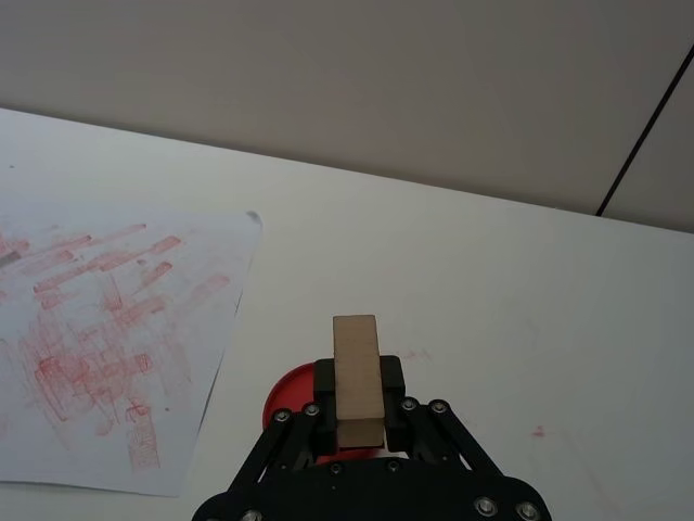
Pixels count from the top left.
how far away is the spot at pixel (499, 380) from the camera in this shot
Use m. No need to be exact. Approx. 0.25 metres.
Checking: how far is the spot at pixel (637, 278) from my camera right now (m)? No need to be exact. Approx. 0.32 metres.
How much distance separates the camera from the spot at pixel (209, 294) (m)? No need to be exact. Approx. 0.29 metres.
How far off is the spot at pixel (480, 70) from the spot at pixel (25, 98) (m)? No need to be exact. Approx. 0.47 metres.
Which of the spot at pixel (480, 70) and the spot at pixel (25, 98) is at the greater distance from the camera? The spot at pixel (25, 98).
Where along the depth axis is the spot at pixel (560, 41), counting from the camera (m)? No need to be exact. Approx. 0.29 metres.
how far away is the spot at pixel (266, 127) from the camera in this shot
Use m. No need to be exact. Approx. 0.41 metres.
